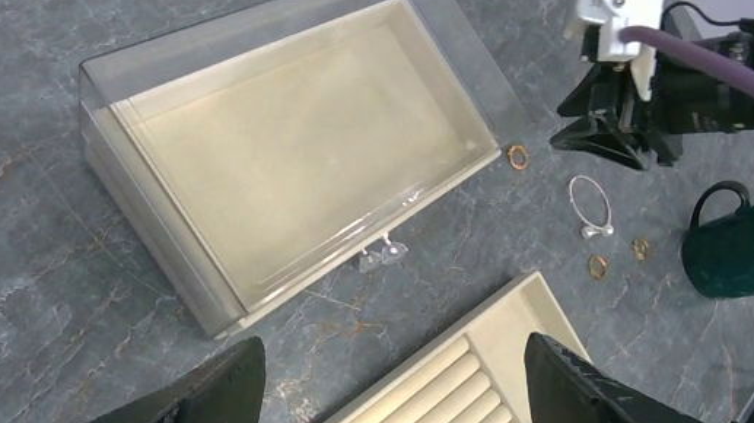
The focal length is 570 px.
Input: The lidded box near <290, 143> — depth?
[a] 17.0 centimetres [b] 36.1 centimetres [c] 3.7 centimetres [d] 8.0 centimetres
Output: b
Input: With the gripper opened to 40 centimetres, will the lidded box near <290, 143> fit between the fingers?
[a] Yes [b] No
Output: a
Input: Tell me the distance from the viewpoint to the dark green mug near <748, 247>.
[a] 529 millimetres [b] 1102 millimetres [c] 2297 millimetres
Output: a
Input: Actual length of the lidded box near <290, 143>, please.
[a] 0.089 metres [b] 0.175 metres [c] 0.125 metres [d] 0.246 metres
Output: d
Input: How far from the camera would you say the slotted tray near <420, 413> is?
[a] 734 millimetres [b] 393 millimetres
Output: b
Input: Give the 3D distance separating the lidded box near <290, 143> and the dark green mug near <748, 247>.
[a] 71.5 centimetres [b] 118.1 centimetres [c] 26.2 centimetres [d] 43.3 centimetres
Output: d
